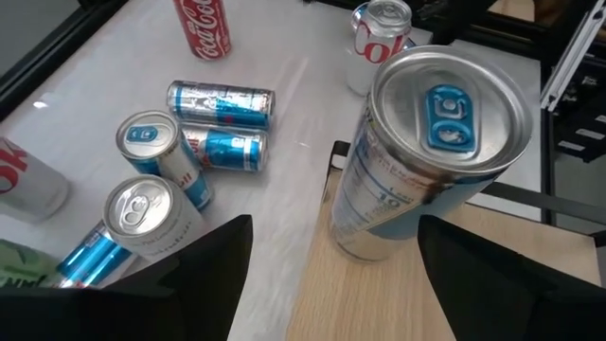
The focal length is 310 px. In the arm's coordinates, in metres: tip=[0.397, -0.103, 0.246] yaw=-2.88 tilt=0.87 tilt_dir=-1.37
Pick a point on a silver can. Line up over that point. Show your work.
Silver can: pixel (416, 162)
Spot straight below the gripper: (310, 280)
Offset right in the image ≈ 0.023 m
Offset up in the image ≈ 0.012 m
Image right, in the arm's axes = (cos(yaw), sin(yaw)) = (cos(-2.88), sin(-2.88)) = (-0.966, -0.259)
Image up, in the arm's axes = (-sin(yaw), cos(yaw)) = (0.259, -0.966)
Move = offset right × image right + offset up × image up = 0.023 × (-0.966, -0.259) + 0.012 × (0.259, -0.966) = (-0.019, -0.018) m
New position = tip + move = (0.397, -0.103) + (-0.019, -0.018) = (0.378, -0.121) m
Distance to move = √((-0.019)² + (-0.018)²) = 0.026 m
Lined up before the move (within 0.02 m)? 0.026 ≥ 0.02, so no
